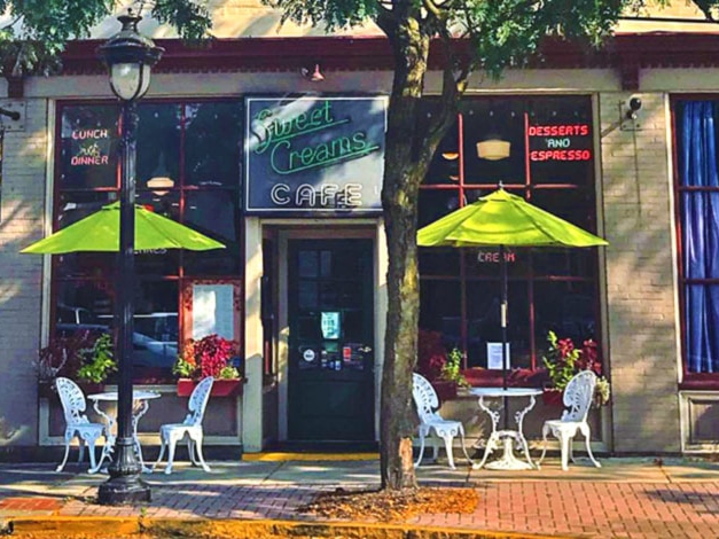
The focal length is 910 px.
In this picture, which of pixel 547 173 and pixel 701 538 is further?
pixel 547 173

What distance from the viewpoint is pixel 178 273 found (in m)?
11.5

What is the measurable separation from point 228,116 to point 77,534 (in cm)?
579

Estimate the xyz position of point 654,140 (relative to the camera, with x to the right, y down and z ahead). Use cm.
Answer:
(364, -159, 1137)

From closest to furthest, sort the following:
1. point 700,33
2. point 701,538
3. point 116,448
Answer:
point 701,538 < point 116,448 < point 700,33

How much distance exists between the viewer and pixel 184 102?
460 inches

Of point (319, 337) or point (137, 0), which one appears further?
point (319, 337)

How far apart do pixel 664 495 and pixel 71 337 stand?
23.4ft

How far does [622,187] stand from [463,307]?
96.0 inches

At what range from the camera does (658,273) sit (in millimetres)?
11199

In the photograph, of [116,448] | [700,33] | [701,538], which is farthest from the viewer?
[700,33]

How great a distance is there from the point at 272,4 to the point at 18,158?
12.8 feet

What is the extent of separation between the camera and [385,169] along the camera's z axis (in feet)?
28.3

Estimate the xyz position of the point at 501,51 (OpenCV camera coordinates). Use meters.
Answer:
(1.30, -2.00, 8.40)

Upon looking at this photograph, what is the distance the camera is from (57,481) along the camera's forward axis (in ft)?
32.3

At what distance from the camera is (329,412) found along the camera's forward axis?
39.0 feet

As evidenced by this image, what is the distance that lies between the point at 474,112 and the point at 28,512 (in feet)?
23.1

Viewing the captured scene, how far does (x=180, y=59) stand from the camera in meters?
11.5

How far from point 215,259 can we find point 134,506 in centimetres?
389

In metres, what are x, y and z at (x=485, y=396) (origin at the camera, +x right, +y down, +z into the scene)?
(1.47, 1.48, 10.68)

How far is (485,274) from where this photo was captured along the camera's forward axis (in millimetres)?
11435

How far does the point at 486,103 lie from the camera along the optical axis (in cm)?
1168
